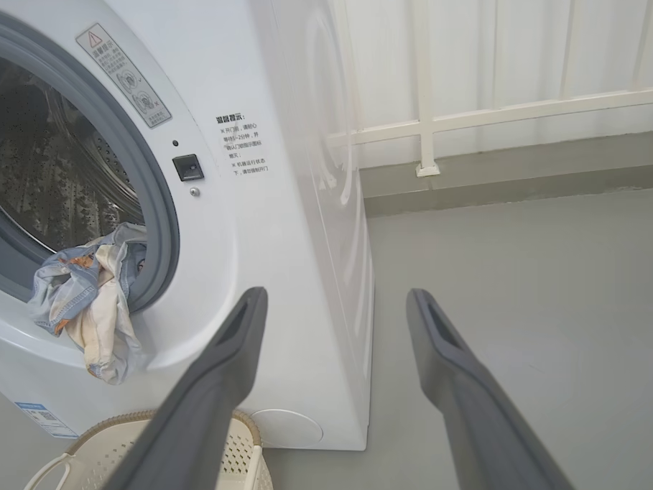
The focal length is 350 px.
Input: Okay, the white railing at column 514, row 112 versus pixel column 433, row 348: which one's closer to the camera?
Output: pixel column 433, row 348
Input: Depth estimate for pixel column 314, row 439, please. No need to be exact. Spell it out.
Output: forty-eight centimetres
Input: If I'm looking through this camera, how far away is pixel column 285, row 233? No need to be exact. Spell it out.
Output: thirty-one centimetres
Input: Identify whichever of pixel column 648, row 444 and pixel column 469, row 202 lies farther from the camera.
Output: pixel column 469, row 202
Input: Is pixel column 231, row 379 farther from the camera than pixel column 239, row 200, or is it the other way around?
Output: pixel column 239, row 200
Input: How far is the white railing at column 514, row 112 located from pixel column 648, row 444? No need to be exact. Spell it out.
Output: ninety-three centimetres
